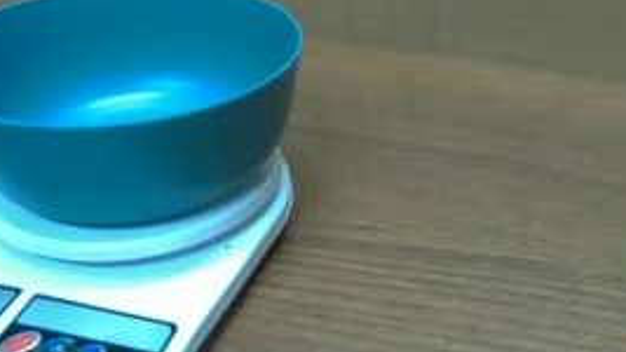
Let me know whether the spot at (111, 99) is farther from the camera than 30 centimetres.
yes
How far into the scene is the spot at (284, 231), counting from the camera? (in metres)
Looking through the camera, the spot at (284, 231) is about 0.426 metres away.
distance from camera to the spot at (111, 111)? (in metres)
The spot at (111, 111) sits 0.453 metres from the camera.
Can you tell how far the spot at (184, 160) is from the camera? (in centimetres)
The spot at (184, 160) sits 33.9 centimetres from the camera.
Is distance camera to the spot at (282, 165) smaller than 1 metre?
yes
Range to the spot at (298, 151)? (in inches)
Measured from the camera, the spot at (298, 151) is 19.6 inches away.
